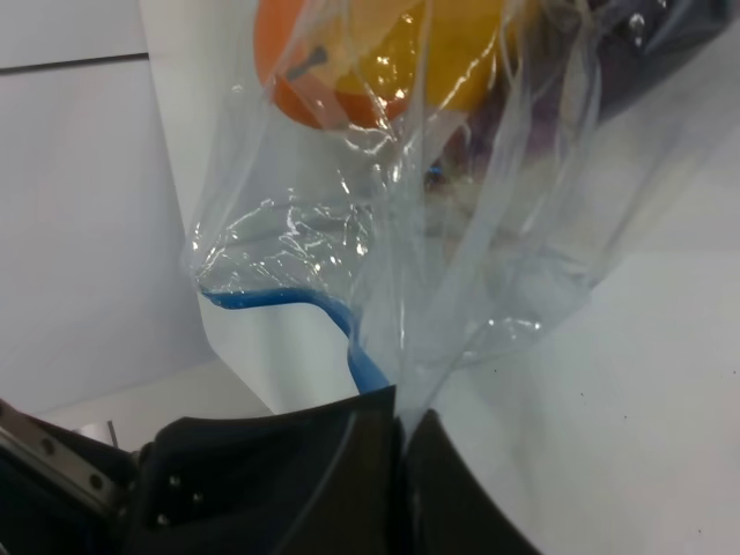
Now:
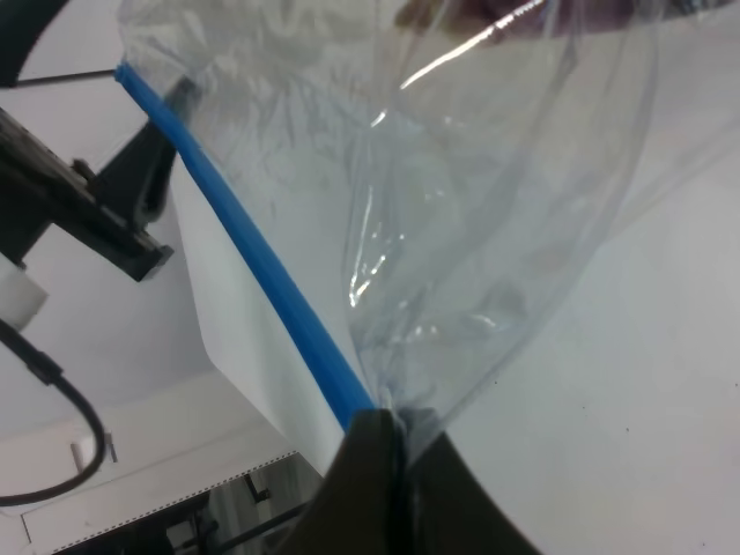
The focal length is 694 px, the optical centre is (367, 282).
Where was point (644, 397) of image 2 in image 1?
[643, 385]
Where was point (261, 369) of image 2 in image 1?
[263, 357]
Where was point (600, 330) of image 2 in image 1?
[600, 318]
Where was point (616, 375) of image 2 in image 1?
[615, 363]
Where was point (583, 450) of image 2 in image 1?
[581, 438]
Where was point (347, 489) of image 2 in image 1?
on the gripper
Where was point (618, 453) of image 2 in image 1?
[615, 441]
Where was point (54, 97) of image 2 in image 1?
[59, 83]
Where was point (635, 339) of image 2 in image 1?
[634, 327]
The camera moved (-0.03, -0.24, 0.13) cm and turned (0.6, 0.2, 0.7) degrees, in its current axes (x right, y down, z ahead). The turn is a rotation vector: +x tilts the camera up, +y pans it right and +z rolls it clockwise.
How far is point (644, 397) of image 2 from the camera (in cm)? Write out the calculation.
Match in image 1: (643, 385)
Lens distortion: small
Without the rotation = (643, 385) rotated by (-0.6, -0.2, -0.7) degrees = (642, 389)
Parallax in y = 389 - 397 = -8 px, too small to triangulate
Depth by eye ≈ 24.6 cm
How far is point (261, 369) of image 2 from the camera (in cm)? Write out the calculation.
Match in image 1: (263, 357)
Lens distortion: small
Without the rotation = (263, 357) rotated by (-0.6, -0.2, -0.7) degrees = (261, 366)
Parallax in y = 366 - 369 = -3 px, too small to triangulate
Depth by eye ≈ 60.3 cm
